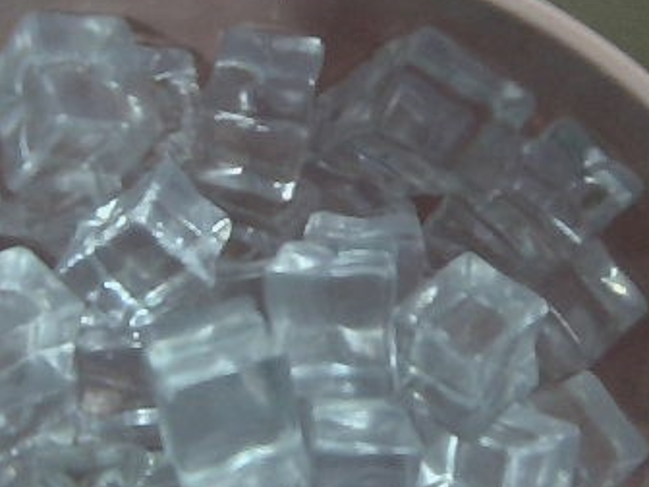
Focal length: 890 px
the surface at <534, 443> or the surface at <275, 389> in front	the surface at <275, 389>
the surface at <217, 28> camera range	16.1cm
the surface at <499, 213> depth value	15.7cm
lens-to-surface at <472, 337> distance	15.8cm
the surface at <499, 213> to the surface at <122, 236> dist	6.9cm
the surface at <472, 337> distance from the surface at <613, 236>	3.2cm
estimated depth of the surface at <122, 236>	16.6cm
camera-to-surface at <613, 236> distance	16.1cm
